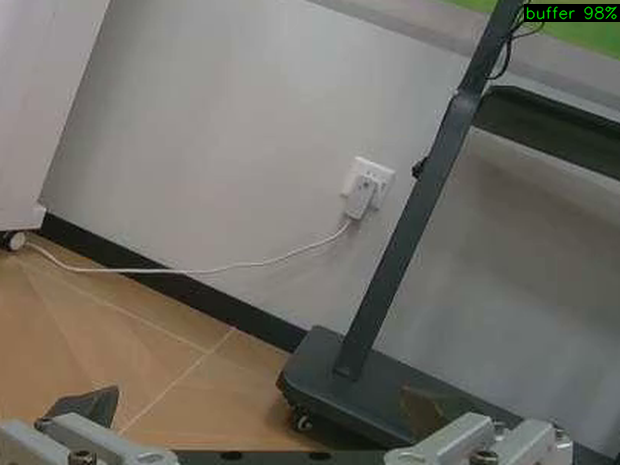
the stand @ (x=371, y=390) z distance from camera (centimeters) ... 94
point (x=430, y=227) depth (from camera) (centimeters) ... 125
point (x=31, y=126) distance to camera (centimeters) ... 98
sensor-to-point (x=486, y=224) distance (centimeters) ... 124
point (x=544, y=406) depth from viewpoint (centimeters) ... 124
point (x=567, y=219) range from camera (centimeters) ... 123
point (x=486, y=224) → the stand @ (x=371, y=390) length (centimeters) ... 47
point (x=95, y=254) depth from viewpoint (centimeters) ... 131
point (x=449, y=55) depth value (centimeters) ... 124
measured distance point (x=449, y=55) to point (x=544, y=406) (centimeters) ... 72
